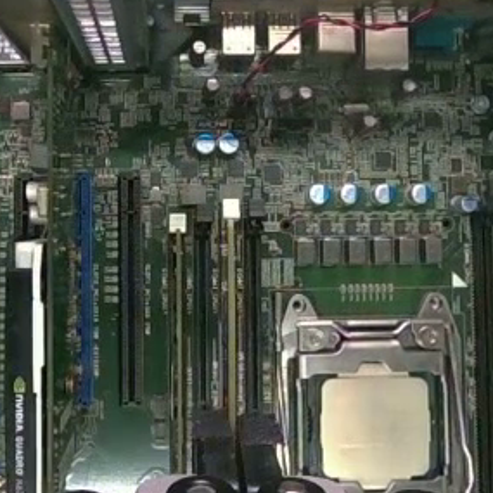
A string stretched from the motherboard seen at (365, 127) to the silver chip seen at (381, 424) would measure 11.8 cm.
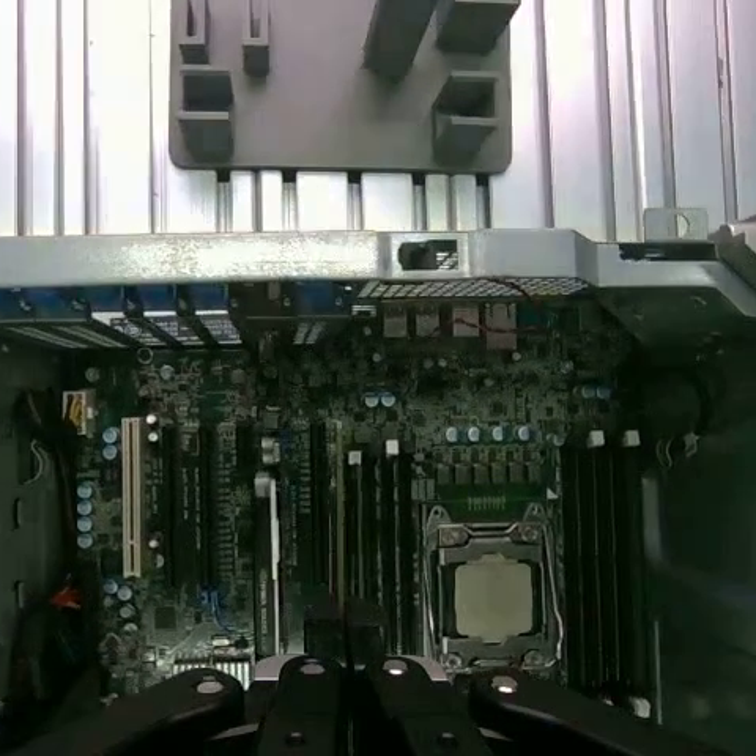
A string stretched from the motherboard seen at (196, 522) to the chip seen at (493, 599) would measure 17.1 cm.
